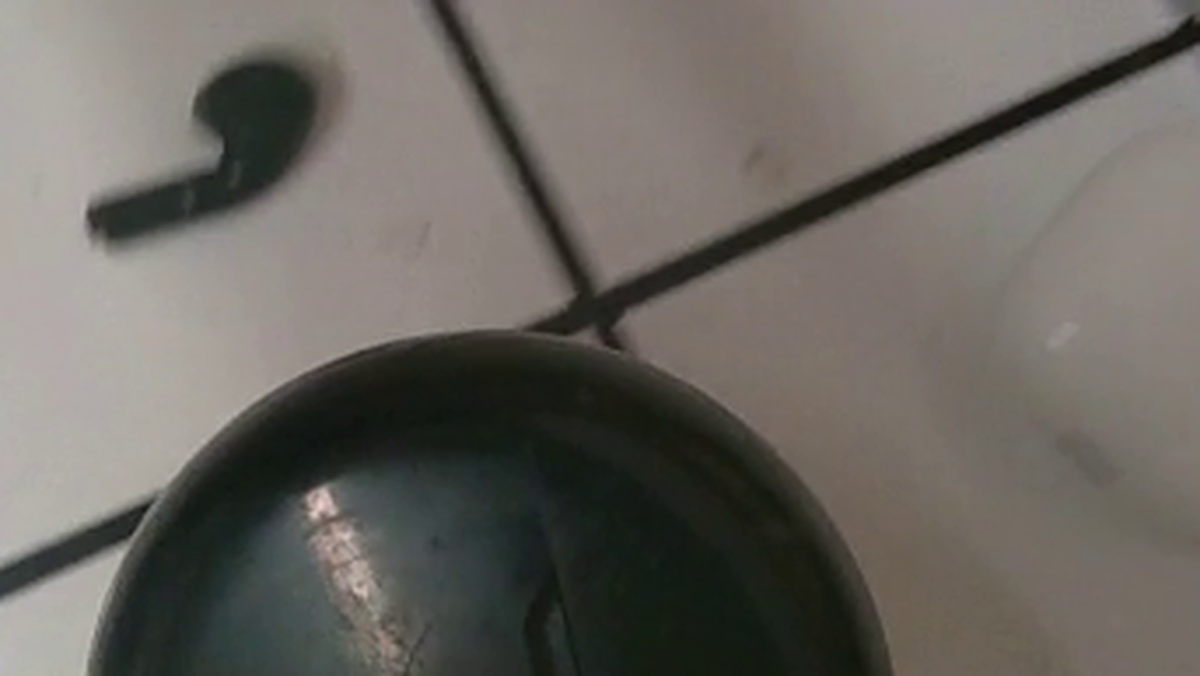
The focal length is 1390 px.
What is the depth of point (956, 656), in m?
0.173
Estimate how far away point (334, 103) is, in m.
0.177
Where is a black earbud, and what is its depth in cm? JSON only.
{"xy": [260, 103], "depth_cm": 17.3}
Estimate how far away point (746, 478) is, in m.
0.080
